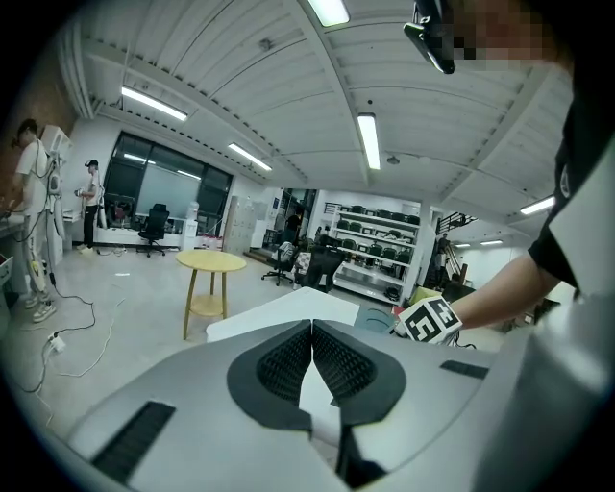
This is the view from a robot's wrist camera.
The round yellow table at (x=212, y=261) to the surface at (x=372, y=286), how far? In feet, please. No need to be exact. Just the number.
12

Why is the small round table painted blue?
The small round table isn't blue; it's a yellowish wood colour.

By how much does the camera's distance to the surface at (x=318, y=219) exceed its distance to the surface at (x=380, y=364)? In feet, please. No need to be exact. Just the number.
18

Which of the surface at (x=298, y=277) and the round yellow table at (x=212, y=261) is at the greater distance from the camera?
surface at (x=298, y=277)

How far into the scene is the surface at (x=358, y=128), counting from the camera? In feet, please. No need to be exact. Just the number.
6

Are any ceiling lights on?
Yes, several are on.

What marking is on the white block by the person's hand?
It has a black-and-white square marker pattern, like a fiducial tag.

